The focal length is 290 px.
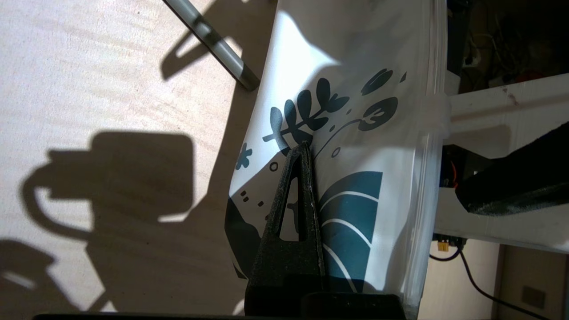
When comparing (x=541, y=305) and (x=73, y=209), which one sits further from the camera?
(x=541, y=305)

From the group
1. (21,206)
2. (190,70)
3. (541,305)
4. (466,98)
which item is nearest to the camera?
(21,206)

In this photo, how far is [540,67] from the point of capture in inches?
62.00

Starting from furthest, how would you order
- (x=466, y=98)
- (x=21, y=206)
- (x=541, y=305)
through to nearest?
1. (x=541, y=305)
2. (x=466, y=98)
3. (x=21, y=206)

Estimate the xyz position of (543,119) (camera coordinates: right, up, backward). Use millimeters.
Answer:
(210, 37, -231)

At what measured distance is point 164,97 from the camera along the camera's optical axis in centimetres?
16.1

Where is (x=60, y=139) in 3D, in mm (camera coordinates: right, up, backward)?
(-109, 12, -140)

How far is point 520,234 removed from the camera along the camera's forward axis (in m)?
0.23

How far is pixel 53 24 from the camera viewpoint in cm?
14.1

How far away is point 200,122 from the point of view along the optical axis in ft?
0.56

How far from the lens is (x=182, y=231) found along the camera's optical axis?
6.54 inches

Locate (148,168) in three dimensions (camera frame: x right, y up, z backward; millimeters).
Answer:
(-74, -2, -157)

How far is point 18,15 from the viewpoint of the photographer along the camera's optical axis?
13.7 centimetres

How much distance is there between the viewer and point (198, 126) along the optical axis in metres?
0.17

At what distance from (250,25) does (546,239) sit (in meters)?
0.26

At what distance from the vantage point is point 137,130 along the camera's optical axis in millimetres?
155

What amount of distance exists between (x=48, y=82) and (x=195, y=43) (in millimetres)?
75

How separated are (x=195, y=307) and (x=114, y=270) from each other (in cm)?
5.2

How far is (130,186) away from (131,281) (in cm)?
5.1

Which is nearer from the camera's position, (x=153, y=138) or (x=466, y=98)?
(x=153, y=138)

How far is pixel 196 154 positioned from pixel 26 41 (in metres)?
0.10

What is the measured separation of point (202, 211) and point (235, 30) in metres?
0.11

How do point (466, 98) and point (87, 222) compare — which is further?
point (466, 98)
